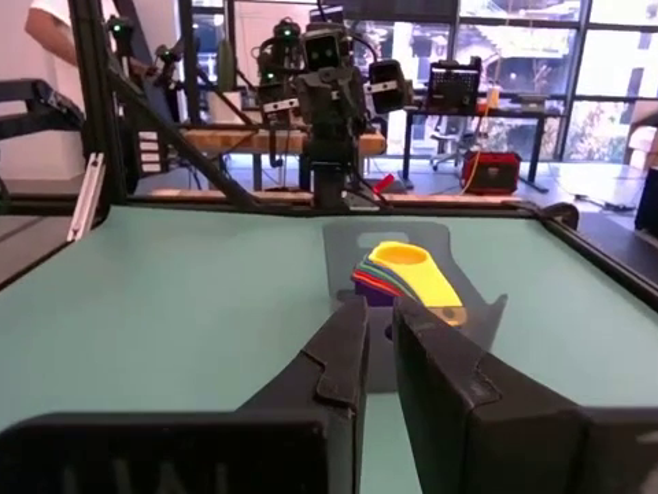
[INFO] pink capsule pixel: Not in the image.
